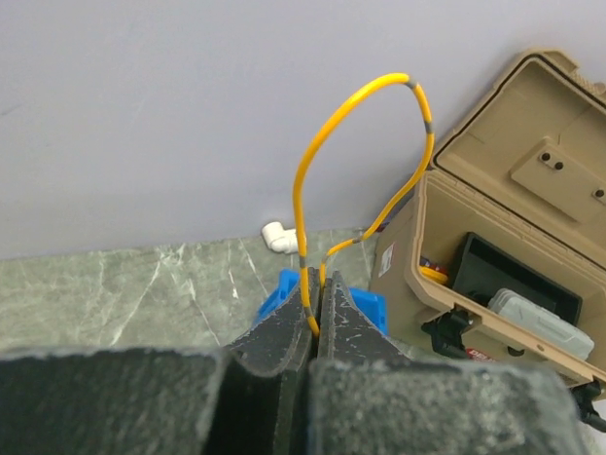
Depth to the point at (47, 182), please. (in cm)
~46 cm
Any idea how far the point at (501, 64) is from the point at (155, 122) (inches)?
~18 in
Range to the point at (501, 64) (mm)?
~553 mm
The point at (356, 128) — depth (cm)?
~56 cm
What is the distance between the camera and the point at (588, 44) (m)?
~0.58 m
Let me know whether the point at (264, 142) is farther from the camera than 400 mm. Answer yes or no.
Yes
